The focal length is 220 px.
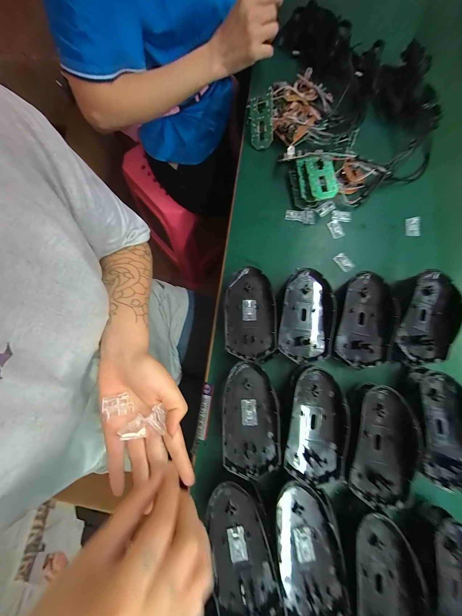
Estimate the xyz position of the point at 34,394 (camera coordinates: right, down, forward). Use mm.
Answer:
(-169, 74, 187)

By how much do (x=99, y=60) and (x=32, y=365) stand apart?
397mm

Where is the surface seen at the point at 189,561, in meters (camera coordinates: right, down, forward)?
(-0.028, 0.170, 0.145)

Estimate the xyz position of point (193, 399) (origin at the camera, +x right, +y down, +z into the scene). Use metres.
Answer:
(-0.075, 0.185, 0.439)

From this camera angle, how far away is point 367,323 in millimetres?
263

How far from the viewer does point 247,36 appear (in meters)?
0.320

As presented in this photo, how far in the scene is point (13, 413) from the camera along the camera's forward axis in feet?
0.565

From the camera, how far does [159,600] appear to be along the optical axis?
5.16 inches

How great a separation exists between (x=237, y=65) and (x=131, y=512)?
1.910 ft

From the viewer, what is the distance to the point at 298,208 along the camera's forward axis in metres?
0.324

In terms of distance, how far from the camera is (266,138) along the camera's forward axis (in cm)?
34.6

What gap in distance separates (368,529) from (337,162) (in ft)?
1.446

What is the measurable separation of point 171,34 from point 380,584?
73.8 centimetres

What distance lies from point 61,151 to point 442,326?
43.5cm

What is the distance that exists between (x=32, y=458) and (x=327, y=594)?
0.305 m

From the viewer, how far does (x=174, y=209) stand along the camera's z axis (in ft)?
2.176

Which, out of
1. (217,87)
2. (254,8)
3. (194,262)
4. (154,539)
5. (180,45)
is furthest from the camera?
(194,262)

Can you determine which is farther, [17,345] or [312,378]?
[312,378]

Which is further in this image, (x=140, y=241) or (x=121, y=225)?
(x=140, y=241)

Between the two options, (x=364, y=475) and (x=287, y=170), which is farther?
(x=287, y=170)

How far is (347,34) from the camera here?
1.109 ft

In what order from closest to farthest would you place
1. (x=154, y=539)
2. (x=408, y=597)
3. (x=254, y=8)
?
(x=154, y=539) → (x=408, y=597) → (x=254, y=8)

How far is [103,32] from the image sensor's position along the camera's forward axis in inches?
11.04
